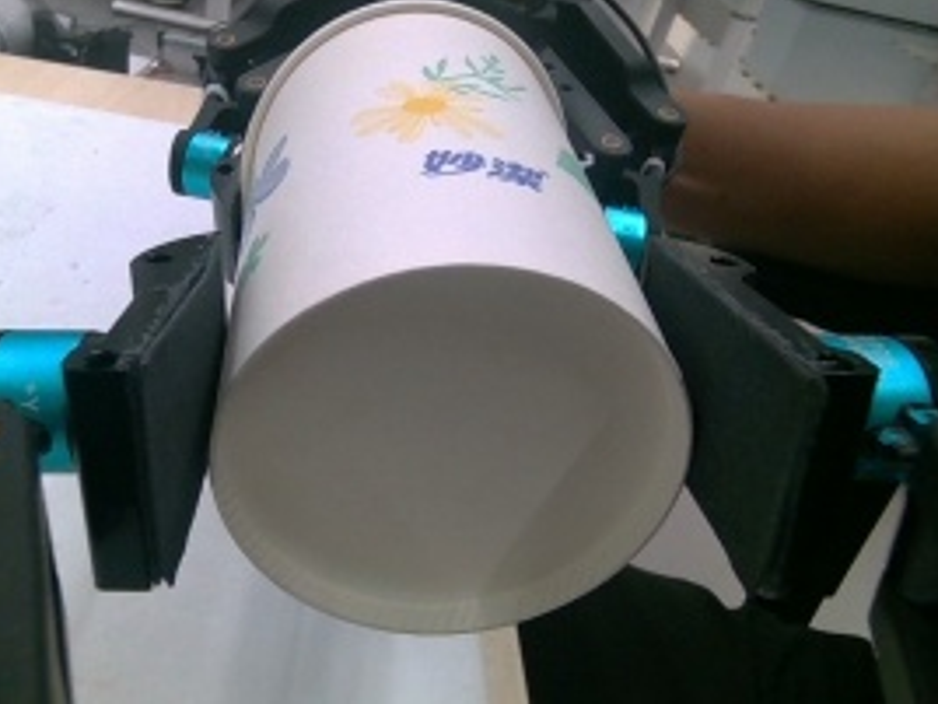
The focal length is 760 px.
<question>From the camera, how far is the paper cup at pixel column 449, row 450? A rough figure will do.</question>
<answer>Roughly 3 inches from the viewpoint.</answer>
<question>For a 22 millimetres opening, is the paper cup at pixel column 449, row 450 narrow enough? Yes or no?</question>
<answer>no</answer>
